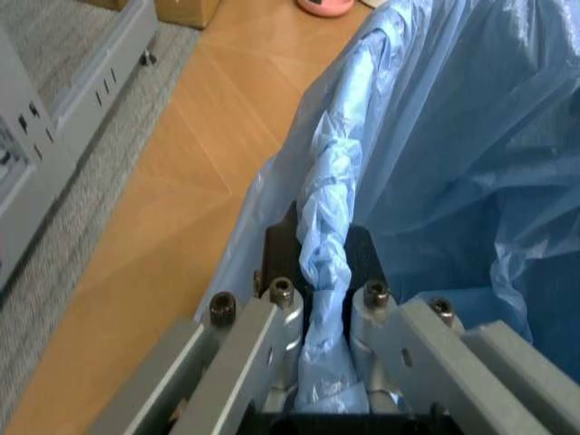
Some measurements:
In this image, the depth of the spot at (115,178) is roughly 546 mm.
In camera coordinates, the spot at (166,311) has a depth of 441 mm.
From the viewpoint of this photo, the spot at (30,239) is 429 mm away.
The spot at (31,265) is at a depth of 446 mm.
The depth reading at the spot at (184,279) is 468 mm.
